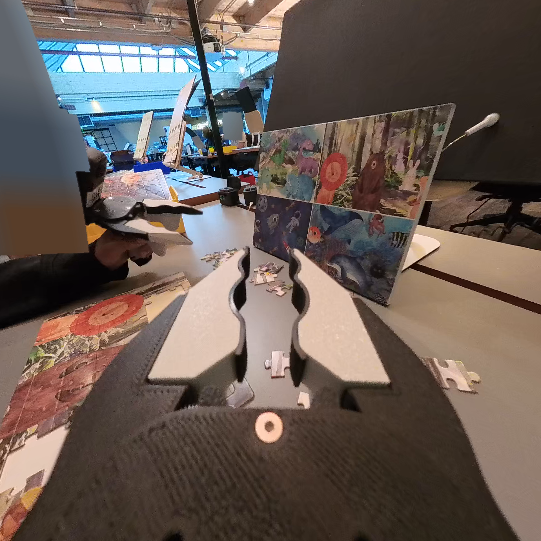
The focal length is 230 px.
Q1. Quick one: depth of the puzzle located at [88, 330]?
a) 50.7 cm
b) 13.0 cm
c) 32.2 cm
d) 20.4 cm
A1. c

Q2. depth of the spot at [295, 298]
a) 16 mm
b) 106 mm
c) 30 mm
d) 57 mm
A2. b

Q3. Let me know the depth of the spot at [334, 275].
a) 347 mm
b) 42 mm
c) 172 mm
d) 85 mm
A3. a

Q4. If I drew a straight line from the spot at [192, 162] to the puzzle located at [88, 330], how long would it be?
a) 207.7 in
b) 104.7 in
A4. a

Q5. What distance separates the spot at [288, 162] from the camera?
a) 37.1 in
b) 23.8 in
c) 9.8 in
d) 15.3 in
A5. d

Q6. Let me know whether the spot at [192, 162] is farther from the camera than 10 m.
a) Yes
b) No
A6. b

